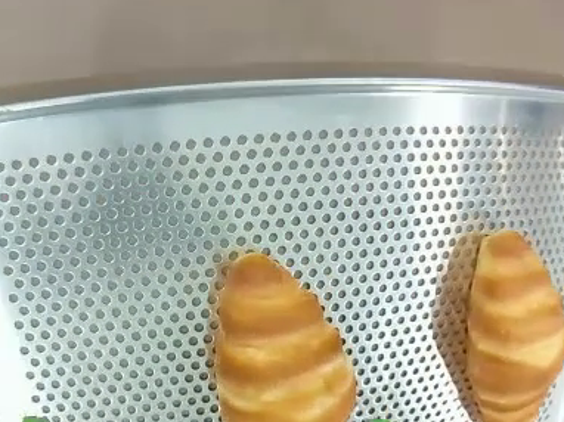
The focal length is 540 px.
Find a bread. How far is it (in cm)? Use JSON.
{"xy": [285, 375], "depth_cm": 23.6}
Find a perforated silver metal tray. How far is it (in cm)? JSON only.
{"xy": [87, 214], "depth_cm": 24.3}
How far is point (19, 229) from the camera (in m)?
0.24
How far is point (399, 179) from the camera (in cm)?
26.3
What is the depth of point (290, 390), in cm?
23.6
